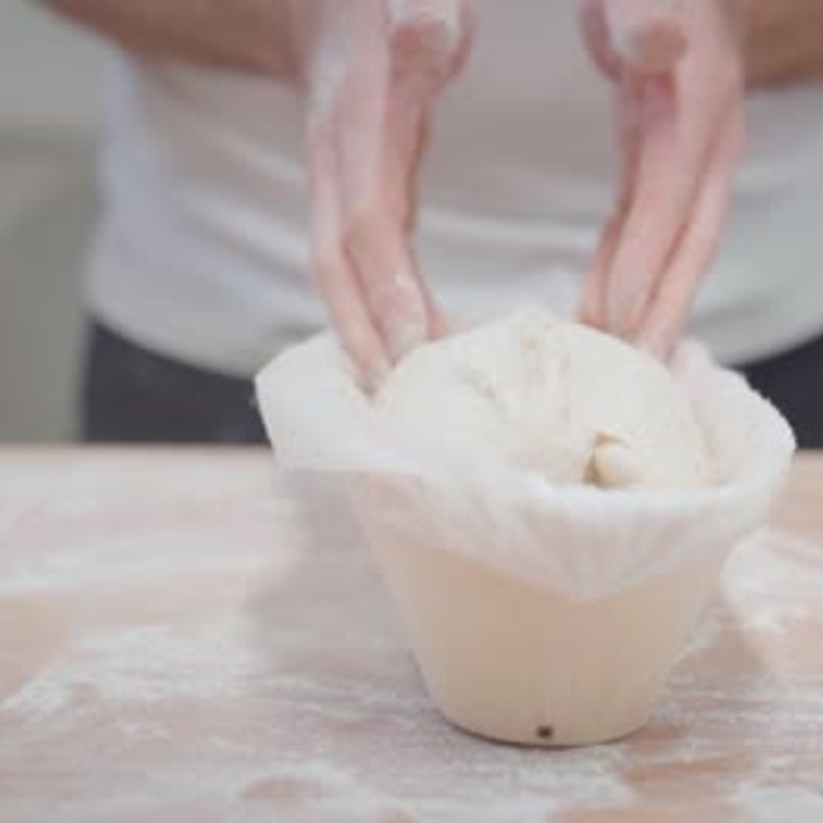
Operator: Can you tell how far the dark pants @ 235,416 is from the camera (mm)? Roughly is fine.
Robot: Looks like 1331 mm.
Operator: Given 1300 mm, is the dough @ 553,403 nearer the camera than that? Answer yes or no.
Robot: yes
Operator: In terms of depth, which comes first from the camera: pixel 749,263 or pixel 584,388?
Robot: Pixel 584,388, by the look of it.
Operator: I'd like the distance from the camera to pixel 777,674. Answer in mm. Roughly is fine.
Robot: Depth: 962 mm.
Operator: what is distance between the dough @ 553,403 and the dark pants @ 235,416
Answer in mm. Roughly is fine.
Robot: That's roughly 466 mm.
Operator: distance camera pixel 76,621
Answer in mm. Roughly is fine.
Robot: I'd estimate 1005 mm.
